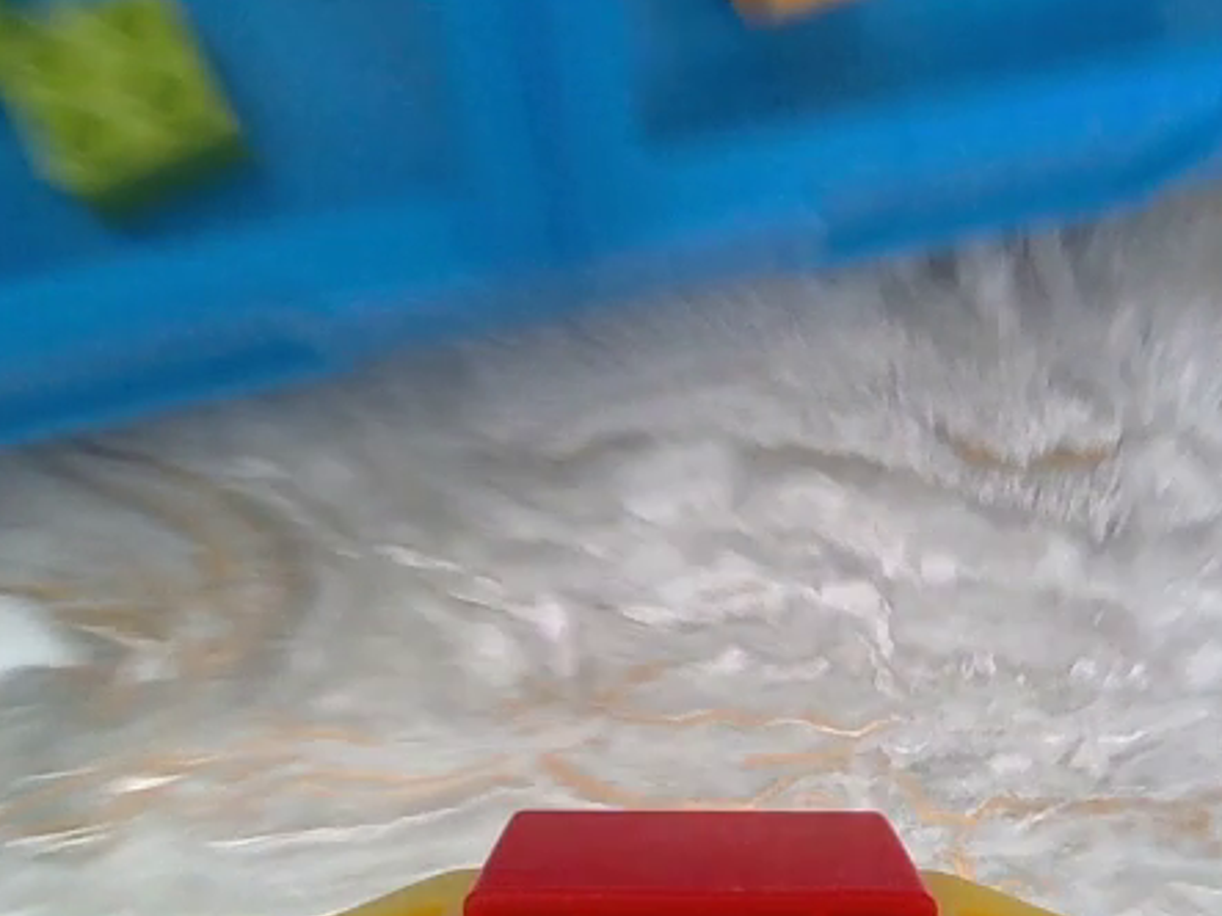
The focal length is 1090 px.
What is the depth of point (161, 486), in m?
0.211
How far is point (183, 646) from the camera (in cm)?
20.9
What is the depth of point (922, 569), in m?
0.222
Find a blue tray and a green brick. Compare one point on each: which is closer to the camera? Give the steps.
Blue tray: at (506, 92), depth ~ 13.9 cm
Green brick: at (119, 106), depth ~ 19.1 cm
Depths: 13.9 < 19.1
Closer: blue tray
